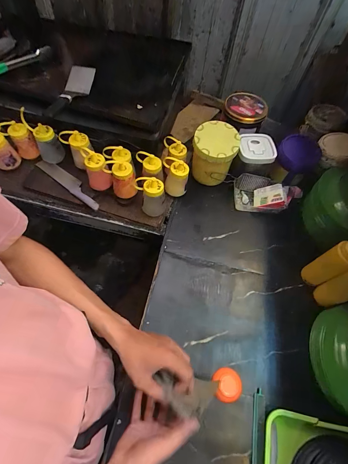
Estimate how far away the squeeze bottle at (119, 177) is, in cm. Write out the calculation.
Edges: (121, 161), (121, 199)
Physical span parallel to the image plane: about 11.0 cm
Apparent span = 199 - 161 = 38 px
Focal length: about 240 px
Depth = focal length * physical span / apparent span = 240 * 11.0 / 38 = 69.5 cm
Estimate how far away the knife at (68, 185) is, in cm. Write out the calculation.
Edges: (39, 161), (98, 208)
Physical span parallel to the image plane: about 24.2 cm
Apparent span = sqrt((98 - 39)^2 + (208 - 161)^2) = 75 px
Depth = focal length * physical span / apparent span = 240 * 24.2 / 75 = 77.4 cm
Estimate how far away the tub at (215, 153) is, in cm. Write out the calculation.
Edges: (215, 120), (215, 186)
Physical span parallel to the image plane: about 21.3 cm
Apparent span = 186 - 120 = 66 px
Depth = focal length * physical span / apparent span = 240 * 21.3 / 66 = 77.5 cm
